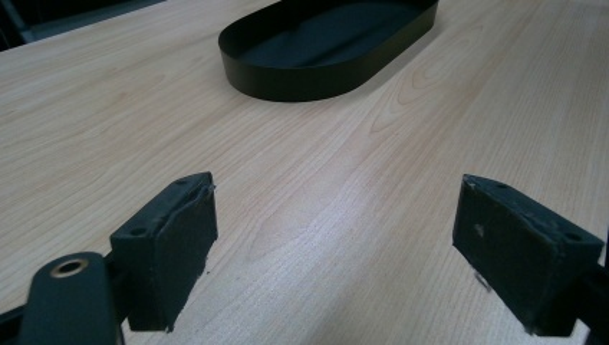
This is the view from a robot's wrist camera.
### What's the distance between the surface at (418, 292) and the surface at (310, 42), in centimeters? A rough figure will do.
29 cm.

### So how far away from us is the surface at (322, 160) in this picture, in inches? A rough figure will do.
8 in.

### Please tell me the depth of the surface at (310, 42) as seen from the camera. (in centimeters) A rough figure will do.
35 cm.

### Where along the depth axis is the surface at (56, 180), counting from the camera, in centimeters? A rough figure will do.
21 cm.

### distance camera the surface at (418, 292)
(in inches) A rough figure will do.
6 in.

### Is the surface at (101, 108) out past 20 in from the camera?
No.

